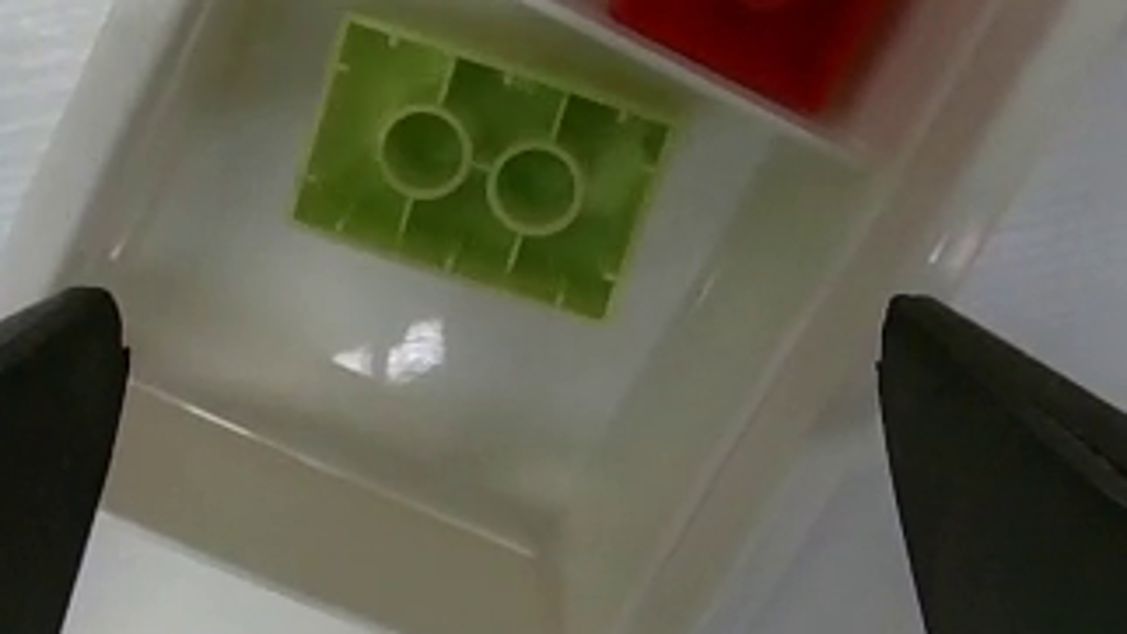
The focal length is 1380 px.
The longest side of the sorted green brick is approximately 4.7 centimetres.
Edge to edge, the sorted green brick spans 3.1 centimetres.
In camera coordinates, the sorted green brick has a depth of 19.1 centimetres.
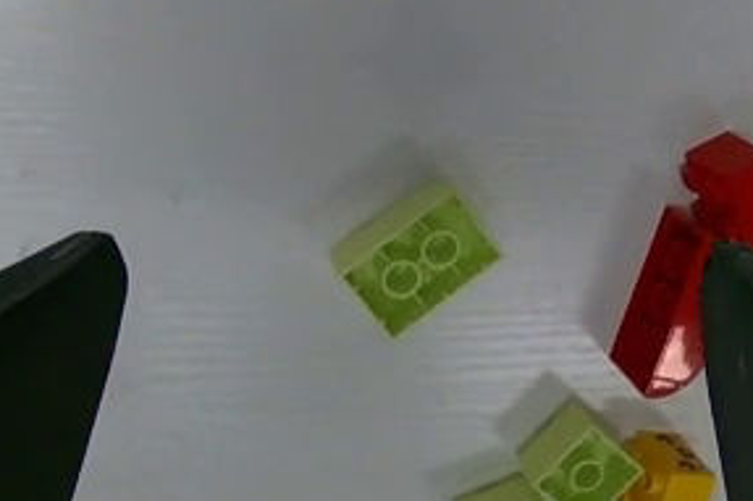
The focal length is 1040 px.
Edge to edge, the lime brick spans 4.6 centimetres.
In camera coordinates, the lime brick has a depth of 34.0 centimetres.
